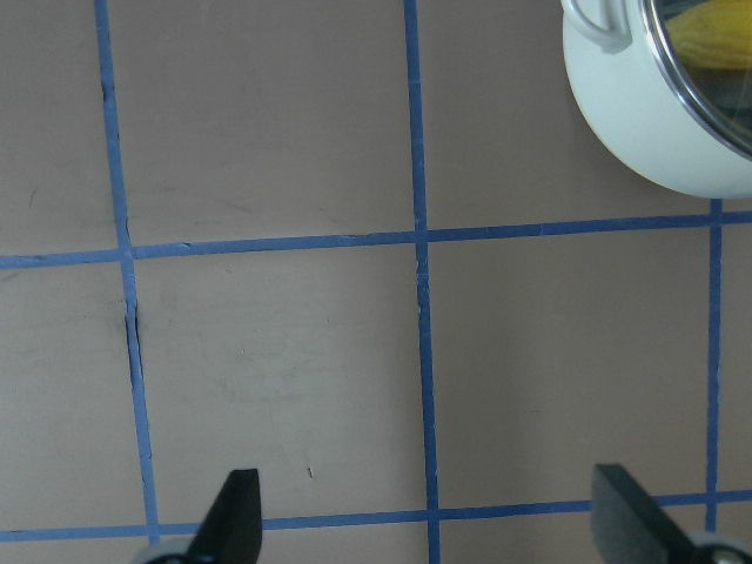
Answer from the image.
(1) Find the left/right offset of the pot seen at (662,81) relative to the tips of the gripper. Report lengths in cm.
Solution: Around 14.5 cm to the right.
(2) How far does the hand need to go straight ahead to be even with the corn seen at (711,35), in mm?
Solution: Roughly 199 mm.
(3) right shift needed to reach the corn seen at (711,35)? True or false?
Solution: true
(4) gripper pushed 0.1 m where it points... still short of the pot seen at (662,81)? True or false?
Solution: true
